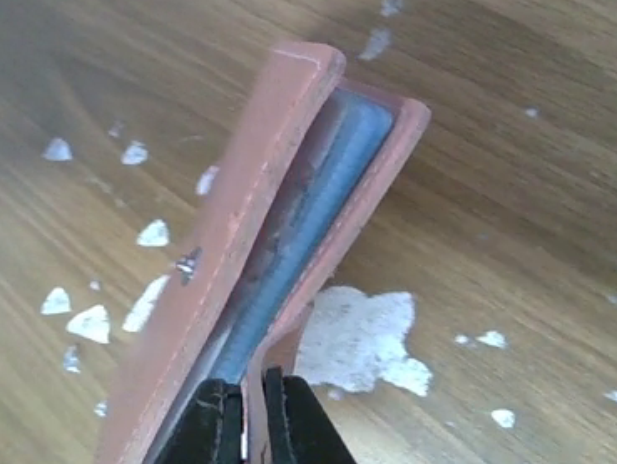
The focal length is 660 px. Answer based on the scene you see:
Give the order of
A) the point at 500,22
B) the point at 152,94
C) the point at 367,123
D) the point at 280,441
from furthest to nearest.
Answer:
the point at 152,94, the point at 500,22, the point at 367,123, the point at 280,441

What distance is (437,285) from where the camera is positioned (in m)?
0.17

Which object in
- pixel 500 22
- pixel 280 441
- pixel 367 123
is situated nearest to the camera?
pixel 280 441

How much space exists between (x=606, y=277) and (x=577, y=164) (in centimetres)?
2.6

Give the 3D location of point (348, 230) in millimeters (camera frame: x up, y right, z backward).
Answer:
(0, 7, -118)

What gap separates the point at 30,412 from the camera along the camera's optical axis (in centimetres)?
22.1

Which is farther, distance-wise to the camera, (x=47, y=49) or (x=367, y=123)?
(x=47, y=49)

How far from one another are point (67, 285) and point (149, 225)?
0.130ft

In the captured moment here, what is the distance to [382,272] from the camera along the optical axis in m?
0.17

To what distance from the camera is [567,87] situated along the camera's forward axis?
15.6cm

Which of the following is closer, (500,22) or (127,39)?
(500,22)

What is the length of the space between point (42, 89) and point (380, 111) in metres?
0.16

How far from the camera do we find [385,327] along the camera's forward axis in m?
0.17

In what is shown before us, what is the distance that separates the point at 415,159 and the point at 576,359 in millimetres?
59

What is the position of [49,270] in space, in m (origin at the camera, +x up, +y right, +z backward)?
(-0.013, -0.089, -0.219)

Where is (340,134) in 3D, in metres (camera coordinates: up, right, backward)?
(0.017, 0.005, -0.113)

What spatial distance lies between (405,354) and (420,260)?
0.02m

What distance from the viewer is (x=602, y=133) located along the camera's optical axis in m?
0.15

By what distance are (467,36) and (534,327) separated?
72 mm

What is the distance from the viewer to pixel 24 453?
222mm

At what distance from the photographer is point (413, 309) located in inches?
6.66

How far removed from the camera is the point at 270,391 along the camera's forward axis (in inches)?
3.46

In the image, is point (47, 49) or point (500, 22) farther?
point (47, 49)
